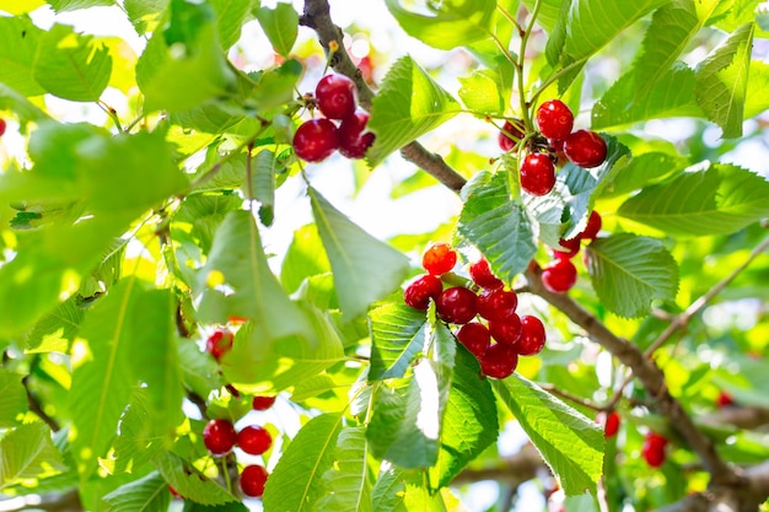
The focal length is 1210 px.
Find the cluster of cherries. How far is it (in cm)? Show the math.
Position in the image: (477, 312)
Endpoints: (421, 262), (530, 355)
Apparent span = √((530 − 421)² + (355 − 262)²) = 143 px
Physical span ≈ 6.6 cm
Depth = focal length × physical span / apparent span = 1210 × 6.6 / 143 = 55.8 cm
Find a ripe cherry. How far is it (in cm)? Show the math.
Position in the image: (355, 135)
Endpoints: (351, 157), (358, 109)
Apparent span = √((358 − 351)² + (157 − 109)²) = 49 px
Physical span ≈ 2.1 cm
Depth = focal length × physical span / apparent span = 1210 × 2.1 / 49 = 51.9 cm
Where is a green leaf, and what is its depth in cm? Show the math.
Position in the image: (464, 420)
Endpoints: (446, 485), (477, 361)
Apparent span = √((477 − 446)² + (485 − 361)²) = 128 px
Physical span ≈ 5.5 cm
Depth = focal length × physical span / apparent span = 1210 × 5.5 / 128 = 52.0 cm
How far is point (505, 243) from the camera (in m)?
0.502
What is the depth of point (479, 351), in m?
0.552
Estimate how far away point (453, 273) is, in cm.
58.0
